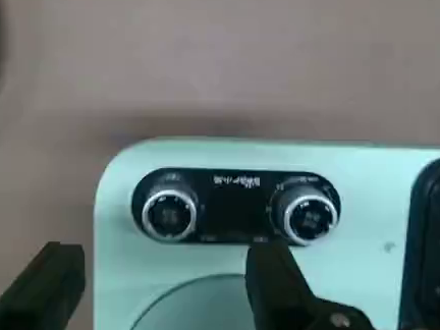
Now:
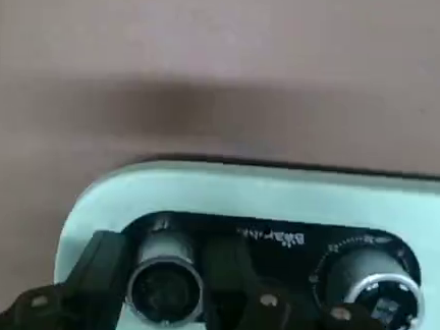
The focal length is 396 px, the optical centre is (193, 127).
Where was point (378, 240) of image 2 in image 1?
[309, 180]
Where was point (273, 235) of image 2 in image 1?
[239, 180]
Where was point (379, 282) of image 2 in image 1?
[307, 201]
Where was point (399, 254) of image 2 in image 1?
[325, 188]
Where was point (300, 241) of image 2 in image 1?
[257, 183]
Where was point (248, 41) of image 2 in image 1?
[219, 53]
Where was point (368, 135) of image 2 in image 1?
[310, 116]
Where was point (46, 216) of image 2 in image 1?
[81, 187]
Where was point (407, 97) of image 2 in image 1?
[336, 86]
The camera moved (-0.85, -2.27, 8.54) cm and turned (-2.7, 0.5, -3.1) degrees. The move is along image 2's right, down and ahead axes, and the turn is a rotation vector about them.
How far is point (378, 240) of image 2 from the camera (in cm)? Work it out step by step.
Match in image 1: (309, 180)
Lens distortion: small
With the camera's turn undone = (309, 180) rotated by (2.7, -0.5, 3.1) degrees = (302, 167)
Shift in x = 302 - 378 = -76 px
Pixels from centre = 302 - 193 = 109 px
Depth = (focal length · move right - pixels from centre · move ahead) / shift = (396 · (-0.85) - 109 · 8.54) / (-76) = (-336.6 - 930.86) / (-76) = -1267.46 / (-76) = 16.7 cm
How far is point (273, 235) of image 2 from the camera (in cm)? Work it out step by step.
Match in image 1: (239, 180)
Lens distortion: small
With the camera's turn undone = (239, 180) rotated by (2.7, -0.5, 3.1) degrees = (233, 163)
Shift in y = 163 - 235 = -72 px
Pixels from centre = 163 - 127 = 36 px
Depth = (focal length · move down - pixels from centre · move ahead) / shift = (396 · (-2.27) - 36 · 8.54) / (-72) = (-898.92 - 307.44) / (-72) = -1206.36 / (-72) = 16.8 cm
